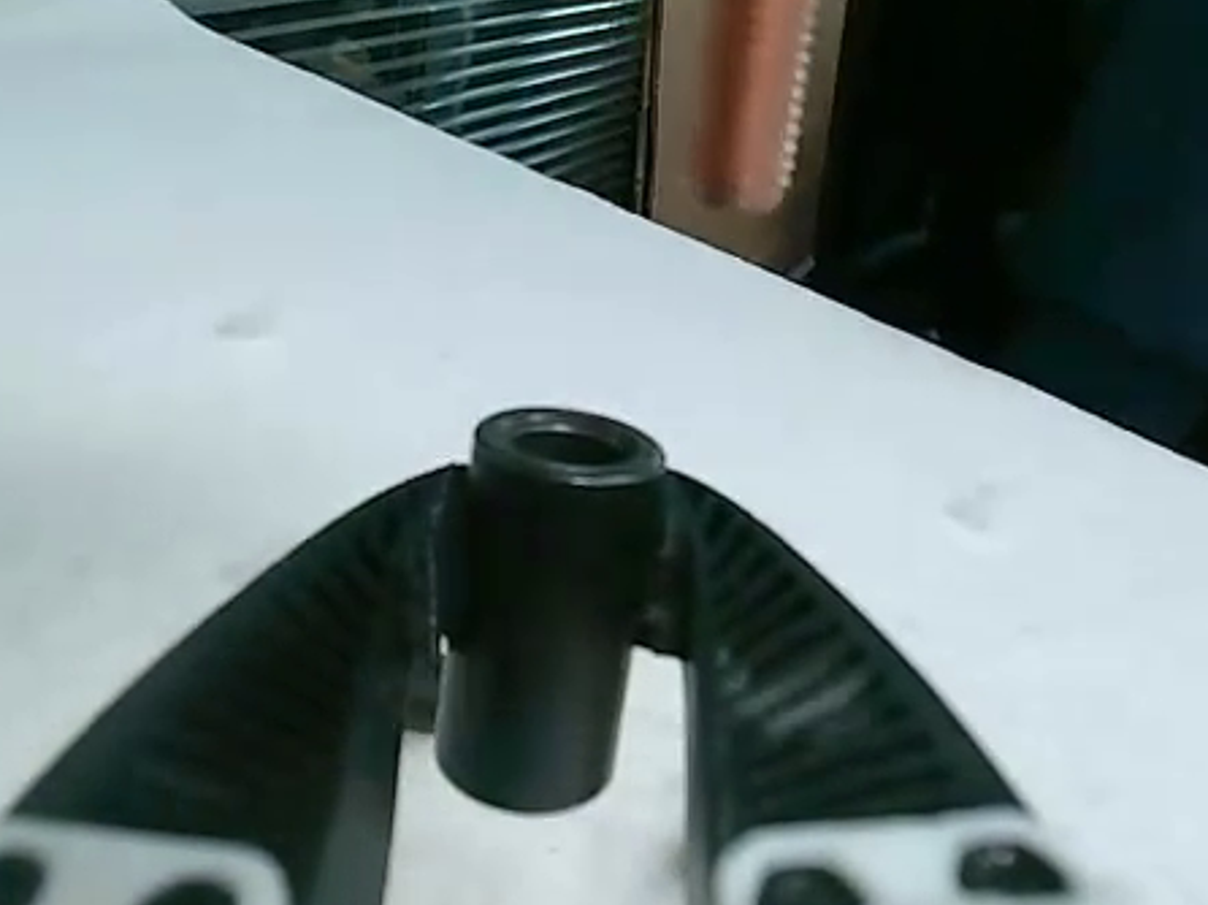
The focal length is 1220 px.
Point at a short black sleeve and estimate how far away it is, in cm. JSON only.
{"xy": [545, 600], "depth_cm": 11.3}
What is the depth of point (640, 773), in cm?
26.7
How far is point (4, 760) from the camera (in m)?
0.249
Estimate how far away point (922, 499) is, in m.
0.375
